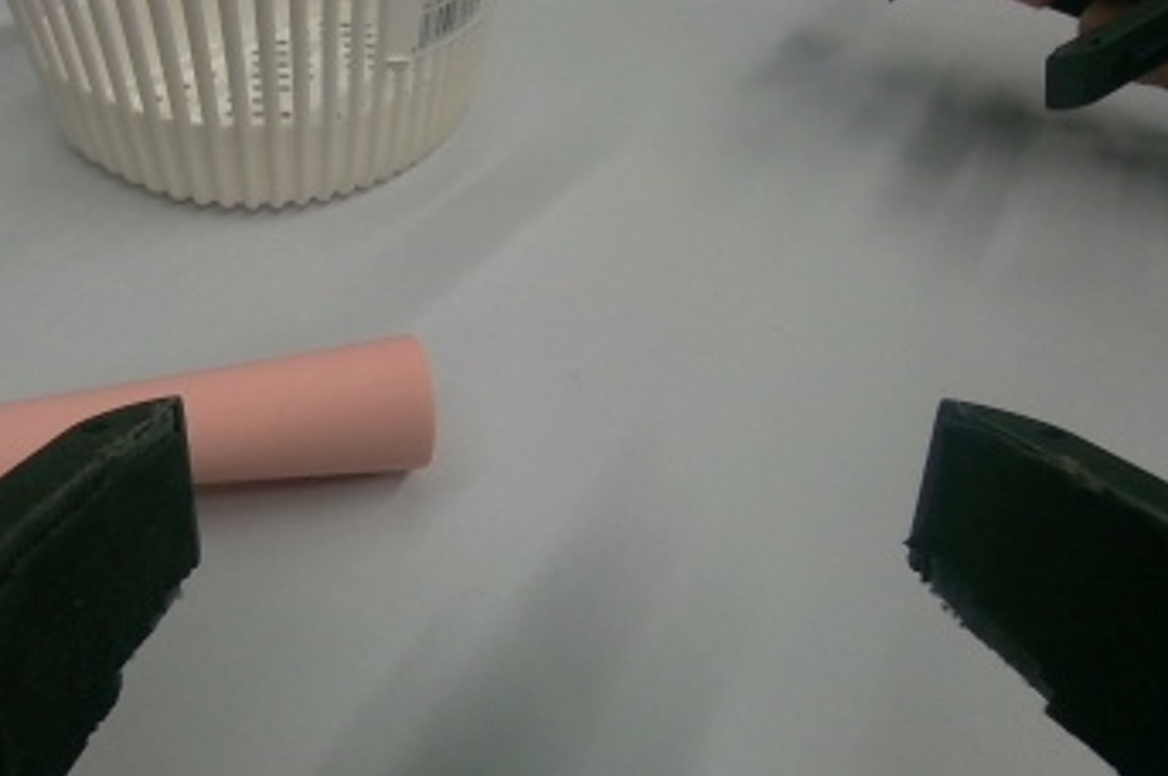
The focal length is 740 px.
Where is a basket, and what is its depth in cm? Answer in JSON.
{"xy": [260, 86], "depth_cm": 18.8}
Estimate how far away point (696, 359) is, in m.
0.22
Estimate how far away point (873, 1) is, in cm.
42.2
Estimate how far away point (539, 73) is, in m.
0.31
